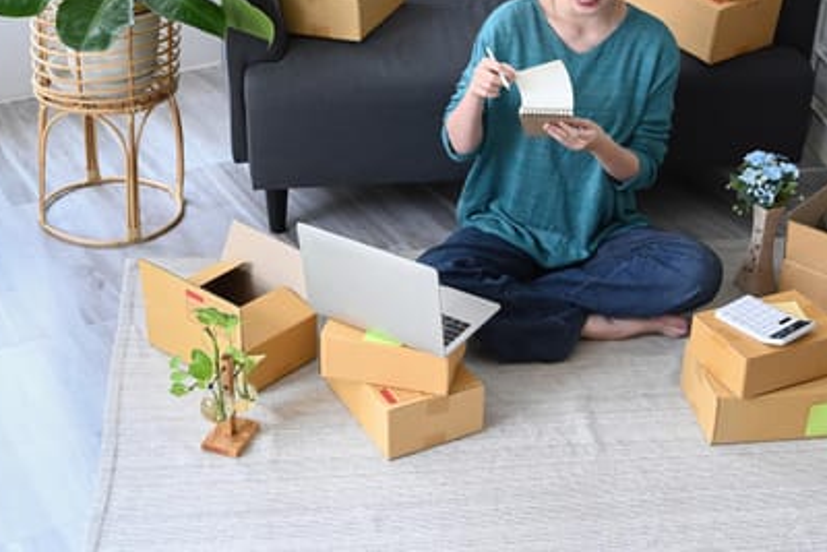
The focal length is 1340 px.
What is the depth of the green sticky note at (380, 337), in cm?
224.8
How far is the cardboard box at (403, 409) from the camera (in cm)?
222.7
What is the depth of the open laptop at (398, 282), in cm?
221.3
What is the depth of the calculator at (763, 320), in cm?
230.4
